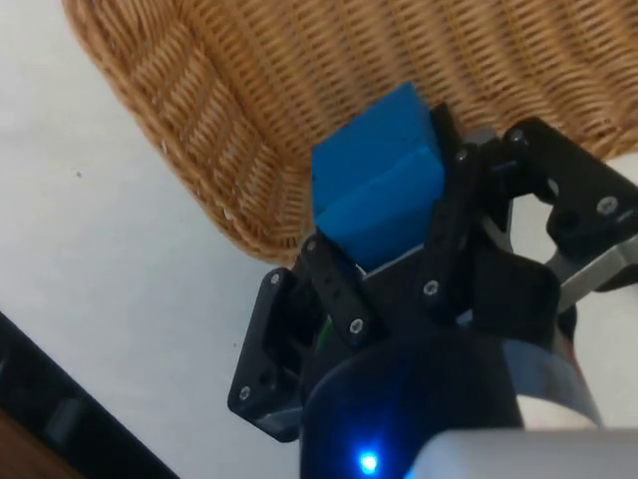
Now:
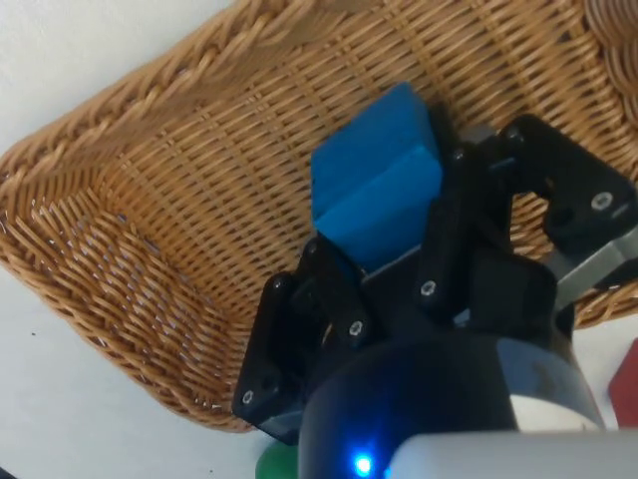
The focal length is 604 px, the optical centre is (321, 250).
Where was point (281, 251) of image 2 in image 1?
[346, 82]
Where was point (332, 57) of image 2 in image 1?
out of view
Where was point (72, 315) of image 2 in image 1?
[143, 116]
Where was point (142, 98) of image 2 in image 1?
out of view
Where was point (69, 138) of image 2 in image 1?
out of view
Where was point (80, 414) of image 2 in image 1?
[113, 272]
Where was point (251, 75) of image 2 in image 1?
out of view
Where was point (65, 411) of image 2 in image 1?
[98, 268]
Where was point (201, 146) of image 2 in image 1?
out of view
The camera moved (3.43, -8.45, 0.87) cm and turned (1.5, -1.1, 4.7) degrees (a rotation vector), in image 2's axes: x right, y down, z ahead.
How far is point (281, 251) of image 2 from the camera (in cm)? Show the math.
Same point in image 1: (346, 82)
Lens distortion: small
Corrected for the turn = (346, 82) rotated by (-1.5, 1.1, -4.7) degrees = (344, 97)
Shift in y = 97 - 251 = -154 px
Pixels from centre = 97 - 250 = -153 px
Depth = (focal length · move down - pixels from centre · move ahead) / shift = (604 · (-8.45) - (-153) · 0.87) / (-154) = (-5103.8 - (-133.11)) / (-154) = -4970.69 / (-154) = 32.3 cm
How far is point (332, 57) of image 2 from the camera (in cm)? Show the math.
Same point in image 1: out of view, so can't triangulate
Depth by eye ≈ 25.5 cm
